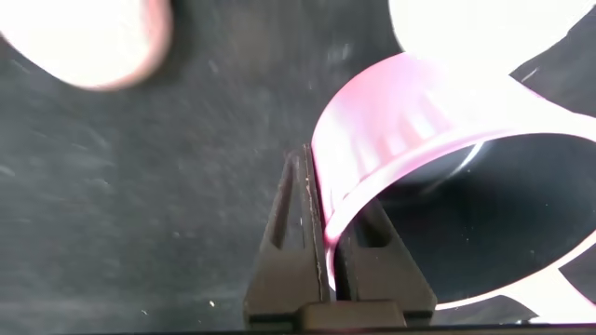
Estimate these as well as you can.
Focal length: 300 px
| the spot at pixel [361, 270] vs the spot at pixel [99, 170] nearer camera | the spot at pixel [361, 270] |
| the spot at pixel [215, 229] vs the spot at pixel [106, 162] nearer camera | the spot at pixel [106, 162] |
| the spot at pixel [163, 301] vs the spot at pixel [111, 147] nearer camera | the spot at pixel [111, 147] |
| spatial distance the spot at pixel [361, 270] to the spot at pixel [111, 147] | 7.3 inches |
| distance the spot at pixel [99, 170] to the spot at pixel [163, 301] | 5.1 inches |
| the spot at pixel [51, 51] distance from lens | 4.9 inches |
